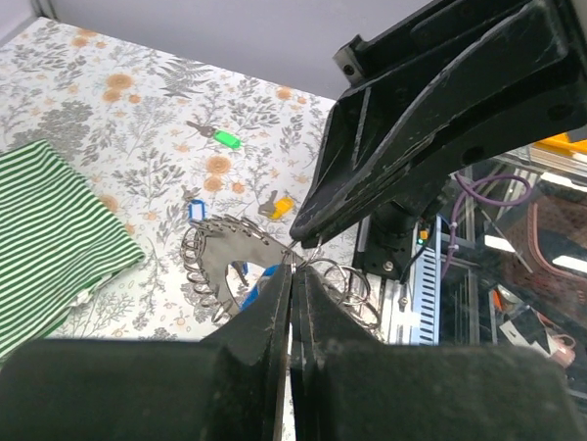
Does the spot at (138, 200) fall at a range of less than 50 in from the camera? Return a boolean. True
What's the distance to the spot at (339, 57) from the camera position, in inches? 7.5 in
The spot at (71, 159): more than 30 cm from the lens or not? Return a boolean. True
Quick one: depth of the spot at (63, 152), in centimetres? 58.8 cm
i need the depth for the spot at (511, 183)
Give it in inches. 28.7 in
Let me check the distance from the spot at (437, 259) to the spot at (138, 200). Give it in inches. 18.1 in
